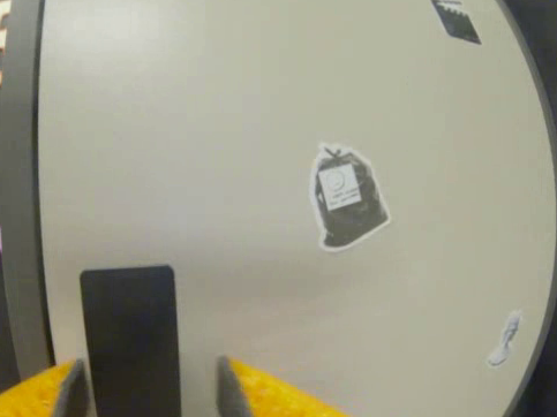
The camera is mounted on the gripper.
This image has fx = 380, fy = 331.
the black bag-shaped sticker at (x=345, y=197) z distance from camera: 0.177 metres.
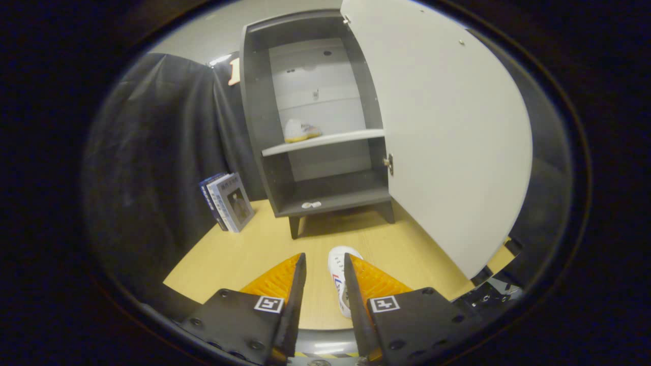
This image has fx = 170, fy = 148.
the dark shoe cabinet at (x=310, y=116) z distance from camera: 0.632 metres.
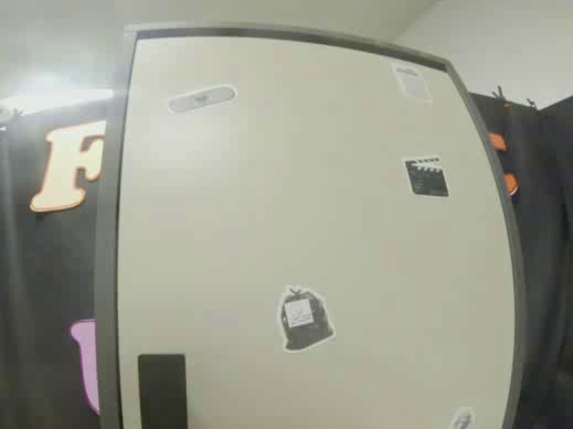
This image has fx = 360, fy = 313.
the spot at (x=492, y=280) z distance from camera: 0.289 metres.
